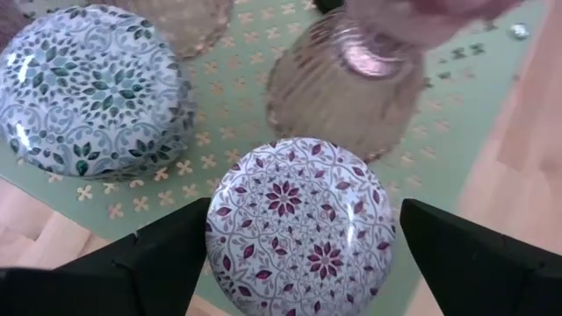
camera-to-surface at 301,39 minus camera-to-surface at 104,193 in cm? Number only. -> 2.5
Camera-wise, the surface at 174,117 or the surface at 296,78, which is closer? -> surface at 174,117
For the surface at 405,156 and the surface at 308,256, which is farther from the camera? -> surface at 405,156
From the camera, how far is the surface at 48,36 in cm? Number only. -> 9.3
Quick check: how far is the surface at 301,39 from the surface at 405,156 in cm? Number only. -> 8.2
